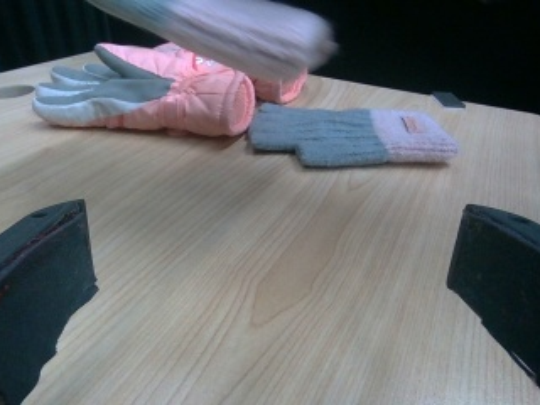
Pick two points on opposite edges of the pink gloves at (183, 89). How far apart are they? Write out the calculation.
True size ≈ 24.5 cm
Endpoints: (51, 81), (293, 97)
Size in pixels = √((293 - 51)² + (97 - 81)²) = 243 px
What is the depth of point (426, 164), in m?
0.28
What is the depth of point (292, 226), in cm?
21.0
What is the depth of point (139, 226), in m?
0.21
